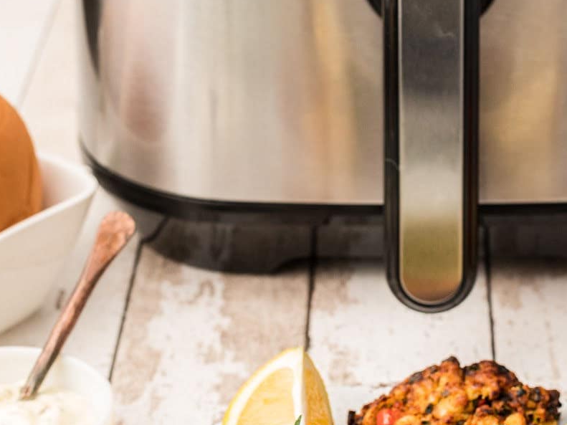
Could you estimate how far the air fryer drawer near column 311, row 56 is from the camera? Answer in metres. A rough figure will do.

about 1.01 metres

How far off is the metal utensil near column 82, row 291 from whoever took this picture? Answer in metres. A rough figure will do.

about 0.94 metres

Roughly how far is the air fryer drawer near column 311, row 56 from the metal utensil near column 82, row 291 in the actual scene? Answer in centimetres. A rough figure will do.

about 15 centimetres

